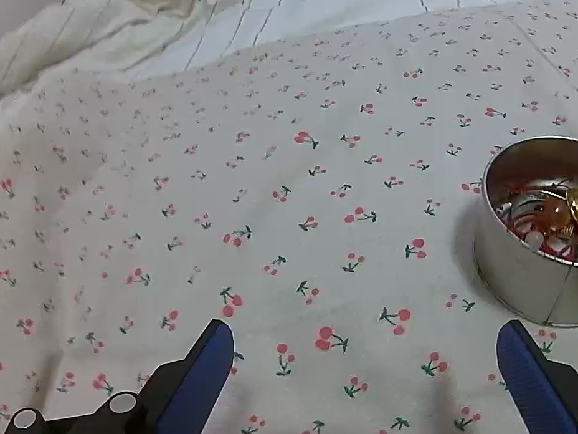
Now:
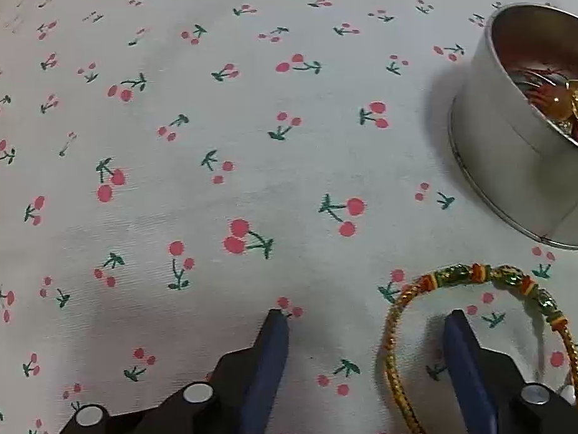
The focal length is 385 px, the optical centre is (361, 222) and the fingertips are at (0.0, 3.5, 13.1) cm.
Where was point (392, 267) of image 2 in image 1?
[430, 351]
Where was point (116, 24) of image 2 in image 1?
[219, 183]
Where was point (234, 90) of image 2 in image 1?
[316, 237]
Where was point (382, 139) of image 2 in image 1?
[422, 267]
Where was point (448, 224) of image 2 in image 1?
[471, 321]
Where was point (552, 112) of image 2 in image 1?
[553, 222]
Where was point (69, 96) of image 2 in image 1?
[190, 239]
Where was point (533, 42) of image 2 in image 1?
[540, 163]
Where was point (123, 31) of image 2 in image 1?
[227, 190]
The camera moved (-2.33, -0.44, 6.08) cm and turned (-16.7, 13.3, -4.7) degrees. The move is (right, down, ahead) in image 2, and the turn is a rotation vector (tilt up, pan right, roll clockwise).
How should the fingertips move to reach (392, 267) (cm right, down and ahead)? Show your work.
Same point in image 1: (430, 351)
Lens distortion: small
With the camera's turn undone = (430, 351) rotated by (16.7, -13.3, 4.7) degrees = (333, 234)
Disparity in x = 333 - 392 = -59 px
Pixels from centre = 333 - 361 = -28 px
Depth = (focal length * move right - pixels from centre * move ahead) / disparity = (385 * (-2.33) - (-28) * 6.08) / (-59) = (-897.05 - (-170.24)) / (-59) = -726.81 / (-59) = 12.3 cm
Right of the camera = (x - centre x) * depth / focal length = (392 - 361) * 12.3 / 385 = 1.0 cm
Down from the camera = (y - centre y) * depth / focal length = (267 - 222) * 12.3 / 385 = 1.4 cm
Offset = (right, down, depth) - fingertips = (1.0, 1.4, 12.3) - (0.0, 3.5, 13.1) = (1.0, -2.1, -0.8) cm
Is that point where the fingertips would close? no
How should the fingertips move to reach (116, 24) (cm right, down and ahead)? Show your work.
Same point in image 1: (219, 183)
Lens distortion: too large to triangulate
Estimated depth ~ 15.5 cm
Right of the camera ~ -13.2 cm
Down from the camera ~ -10.6 cm
Offset = (right, down, depth) - fingertips = (-13.2, -10.6, 15.5) - (0.0, 3.5, 13.1) = (-13.2, -14.1, 2.4) cm
Is that point where the fingertips would close? no
